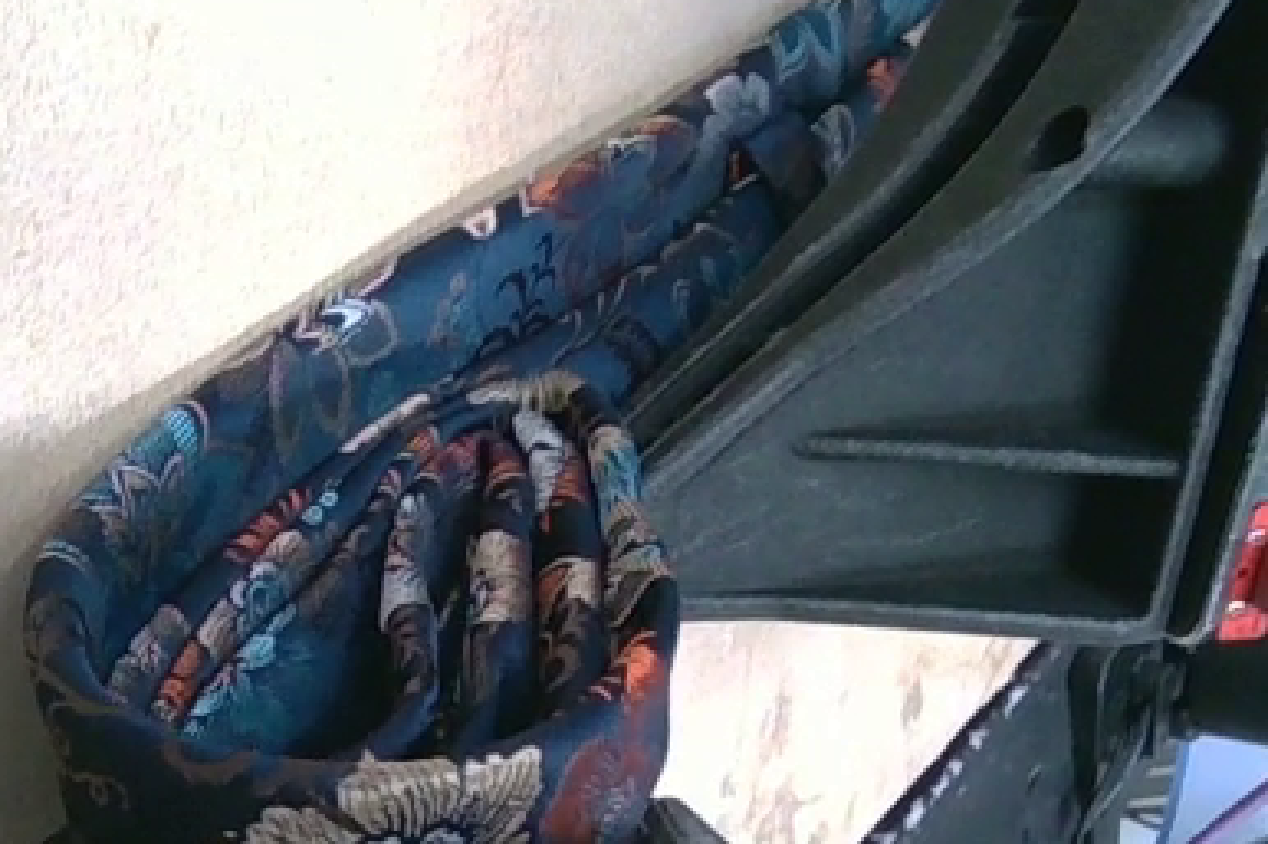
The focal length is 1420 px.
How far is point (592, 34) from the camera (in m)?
0.200
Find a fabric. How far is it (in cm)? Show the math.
Location: (356, 596)
Endpoints: (152, 430), (676, 612)
Apparent size = sqrt((676 - 152)**2 + (612 - 430)**2) = 555 px
Actual size ~ 5.8 cm
Depth = focal length * actual size / apparent size = 1420 * 5.8 / 555 = 14.8 cm
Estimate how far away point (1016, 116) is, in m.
0.170
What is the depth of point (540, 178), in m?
0.192
